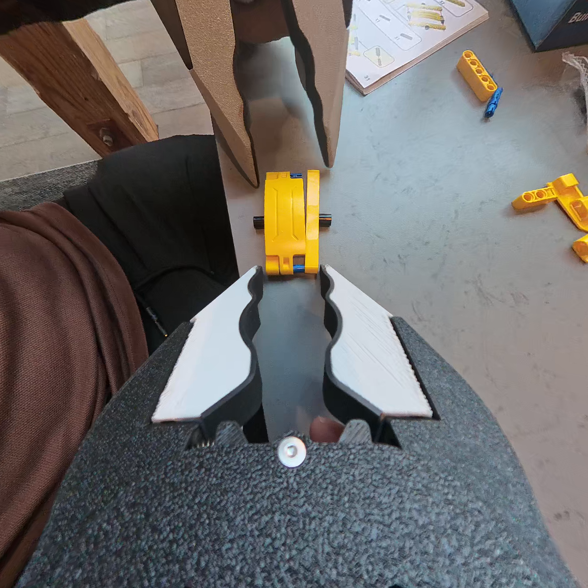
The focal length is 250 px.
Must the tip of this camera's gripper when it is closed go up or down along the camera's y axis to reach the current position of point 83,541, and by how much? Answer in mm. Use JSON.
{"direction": "down", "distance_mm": 54}

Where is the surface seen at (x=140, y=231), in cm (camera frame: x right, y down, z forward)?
(-16.8, -6.8, 27.0)

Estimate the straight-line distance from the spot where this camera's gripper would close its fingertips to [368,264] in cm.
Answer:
4.7

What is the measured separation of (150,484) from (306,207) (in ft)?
0.472

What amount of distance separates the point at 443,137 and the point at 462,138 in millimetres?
13

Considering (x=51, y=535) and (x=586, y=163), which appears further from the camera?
(x=586, y=163)

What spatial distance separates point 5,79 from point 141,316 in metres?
1.768

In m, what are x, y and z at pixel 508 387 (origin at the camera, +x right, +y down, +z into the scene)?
(0.118, 0.051, 0.136)

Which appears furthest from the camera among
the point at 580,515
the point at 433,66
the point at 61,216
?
the point at 61,216

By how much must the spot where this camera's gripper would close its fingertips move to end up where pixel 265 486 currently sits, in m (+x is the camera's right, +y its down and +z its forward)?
(-0.005, 0.050, -0.106)

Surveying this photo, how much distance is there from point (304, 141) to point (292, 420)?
18.4 centimetres

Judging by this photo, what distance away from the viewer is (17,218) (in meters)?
0.249

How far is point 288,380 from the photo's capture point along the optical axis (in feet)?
0.463

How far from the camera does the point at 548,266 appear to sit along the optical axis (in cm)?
15.0

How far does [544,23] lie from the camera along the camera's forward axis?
0.578 feet

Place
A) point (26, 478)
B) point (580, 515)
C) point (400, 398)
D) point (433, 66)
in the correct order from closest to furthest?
point (400, 398)
point (580, 515)
point (26, 478)
point (433, 66)

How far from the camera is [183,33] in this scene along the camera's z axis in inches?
4.64

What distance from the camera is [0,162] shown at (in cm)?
102.0

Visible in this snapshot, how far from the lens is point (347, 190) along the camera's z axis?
16.7cm

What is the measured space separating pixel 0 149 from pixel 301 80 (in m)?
1.574

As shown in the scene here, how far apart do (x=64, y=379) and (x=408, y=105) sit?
12.39 inches

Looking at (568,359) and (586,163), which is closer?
(568,359)

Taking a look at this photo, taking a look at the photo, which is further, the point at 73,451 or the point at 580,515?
the point at 73,451

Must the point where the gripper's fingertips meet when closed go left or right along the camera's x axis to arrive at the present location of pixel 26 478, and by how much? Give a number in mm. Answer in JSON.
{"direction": "left", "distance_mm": 164}

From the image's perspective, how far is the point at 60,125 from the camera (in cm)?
105.1

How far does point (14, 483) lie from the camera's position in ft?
0.485

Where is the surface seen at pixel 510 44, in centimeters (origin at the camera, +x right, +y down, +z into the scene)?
(16.6, -19.1, 19.0)
